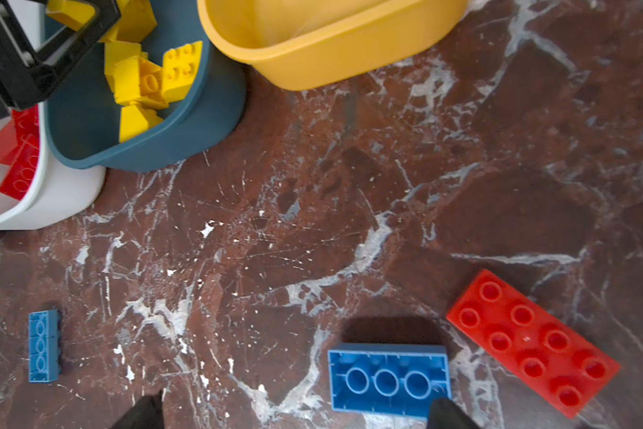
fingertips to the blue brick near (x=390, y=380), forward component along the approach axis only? 63 millimetres
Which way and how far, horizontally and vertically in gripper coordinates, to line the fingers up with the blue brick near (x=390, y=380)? right by 58 millimetres, then down by 65 millimetres
